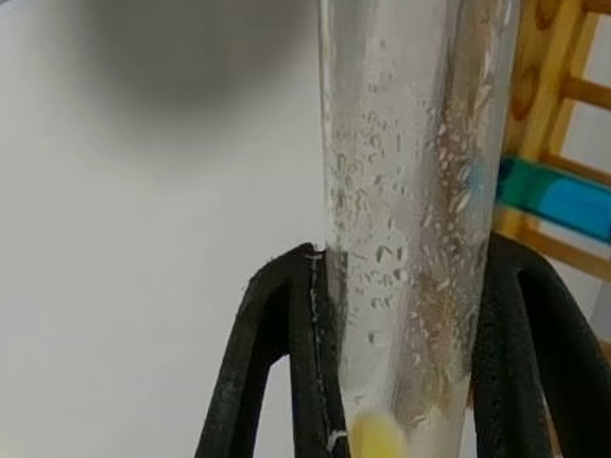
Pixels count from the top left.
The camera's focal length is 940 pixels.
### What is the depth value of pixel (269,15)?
Roughly 226 mm from the viewpoint.

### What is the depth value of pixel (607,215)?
Roughly 302 mm from the viewpoint.

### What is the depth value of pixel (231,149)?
Roughly 232 mm from the viewpoint.

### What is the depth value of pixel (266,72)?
Roughly 232 mm from the viewpoint.

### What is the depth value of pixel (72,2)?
Roughly 180 mm from the viewpoint.

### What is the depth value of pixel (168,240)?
Roughly 225 mm from the viewpoint.

